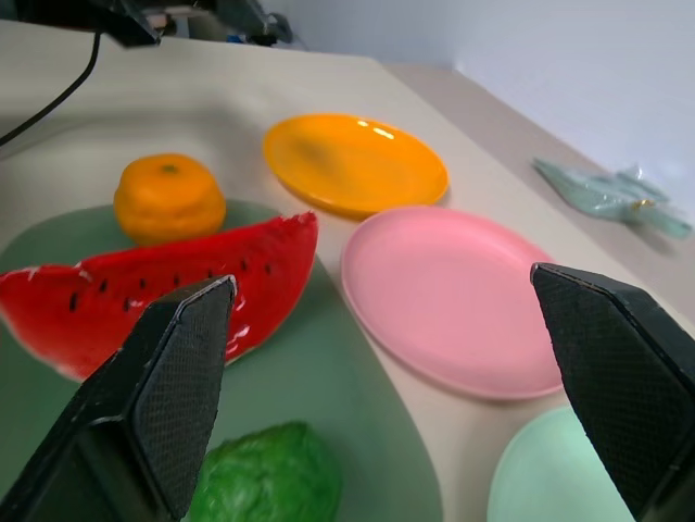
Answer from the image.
Point <510, 483> appears at a camera distance of twenty-two centimetres.
Point <513, 440> appears at a camera distance of twenty-three centimetres.
Point <55, 301> appears at a camera distance of eighteen centimetres.
Point <382, 302> appears at a camera distance of thirty-one centimetres.
Point <331, 157> appears at a camera distance of forty-seven centimetres.
